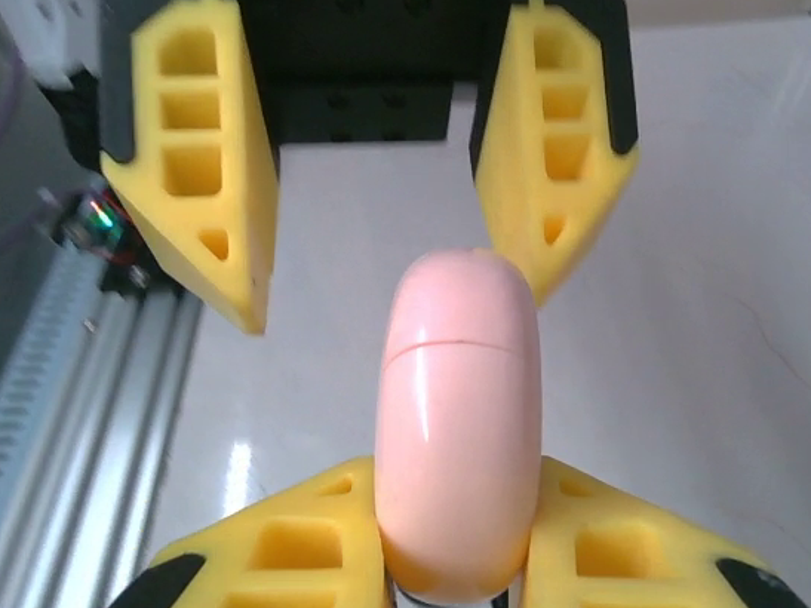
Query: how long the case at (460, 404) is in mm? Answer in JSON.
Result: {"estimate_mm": 43}
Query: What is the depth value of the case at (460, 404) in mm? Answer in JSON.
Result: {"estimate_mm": 64}
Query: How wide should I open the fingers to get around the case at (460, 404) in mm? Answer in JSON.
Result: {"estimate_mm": 20}
